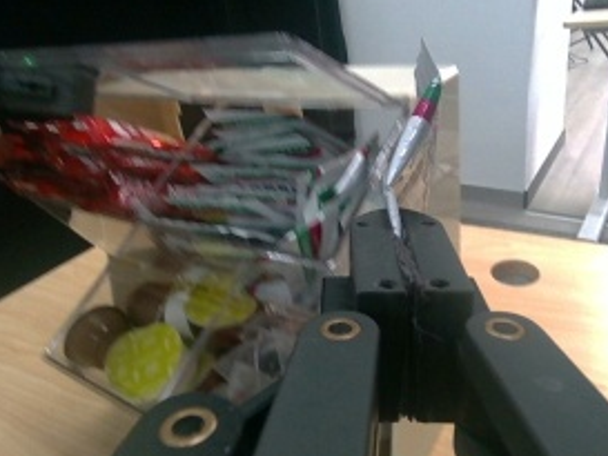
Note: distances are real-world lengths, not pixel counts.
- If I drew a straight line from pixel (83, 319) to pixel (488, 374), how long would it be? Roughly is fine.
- 39 cm
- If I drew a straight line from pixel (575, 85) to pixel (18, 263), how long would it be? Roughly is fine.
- 333 cm
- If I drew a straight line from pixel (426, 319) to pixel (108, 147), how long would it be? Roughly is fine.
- 23 cm
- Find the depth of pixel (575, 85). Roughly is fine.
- 311 cm
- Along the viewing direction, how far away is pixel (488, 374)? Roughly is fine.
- 6 cm
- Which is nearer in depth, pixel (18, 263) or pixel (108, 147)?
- pixel (108, 147)
